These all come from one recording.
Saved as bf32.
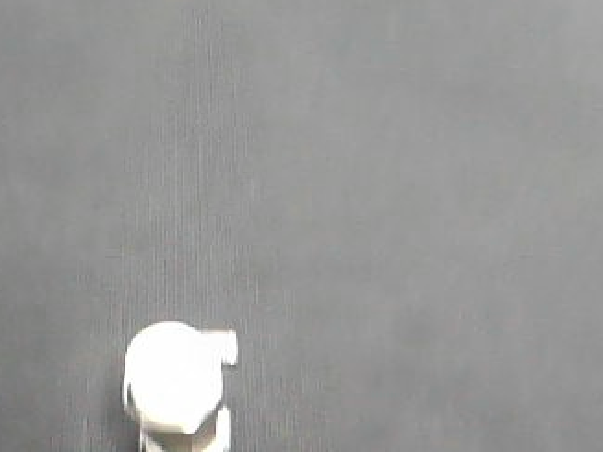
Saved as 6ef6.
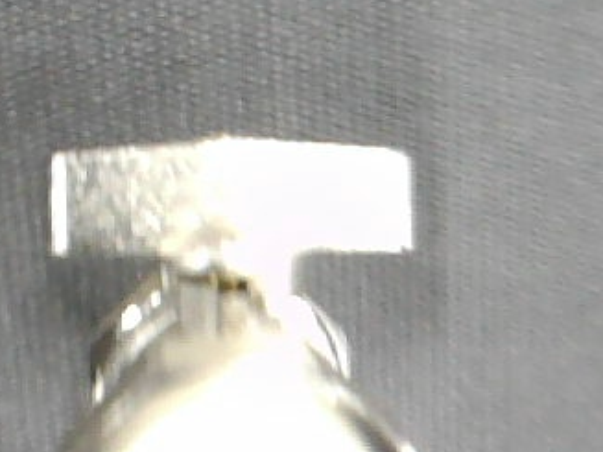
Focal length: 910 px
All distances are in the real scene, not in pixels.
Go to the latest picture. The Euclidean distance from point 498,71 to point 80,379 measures 94 millimeters.
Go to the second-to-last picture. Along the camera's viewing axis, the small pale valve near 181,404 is 349 millimeters out.
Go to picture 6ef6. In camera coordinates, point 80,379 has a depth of 164 millimeters.
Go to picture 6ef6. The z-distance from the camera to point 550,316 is 175 millimeters.
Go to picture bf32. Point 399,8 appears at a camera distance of 666 millimeters.
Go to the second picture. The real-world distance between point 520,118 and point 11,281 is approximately 96 millimeters.
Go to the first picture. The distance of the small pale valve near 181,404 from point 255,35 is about 359 millimeters.
